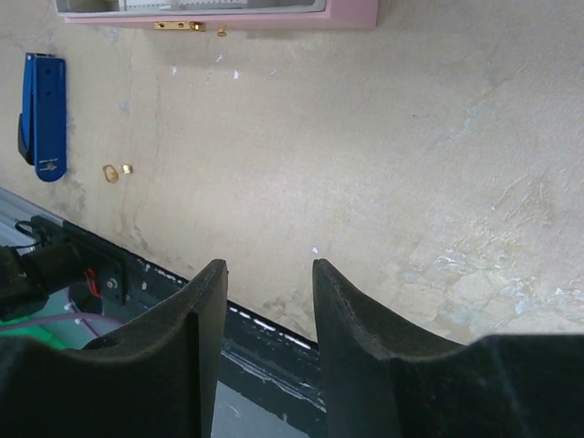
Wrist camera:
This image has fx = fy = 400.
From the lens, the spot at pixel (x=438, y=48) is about 258mm away.
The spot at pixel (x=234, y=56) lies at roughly 330mm from the camera.
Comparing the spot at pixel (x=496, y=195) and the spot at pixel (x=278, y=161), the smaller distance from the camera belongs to the spot at pixel (x=496, y=195).
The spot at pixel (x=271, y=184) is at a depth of 354mm.
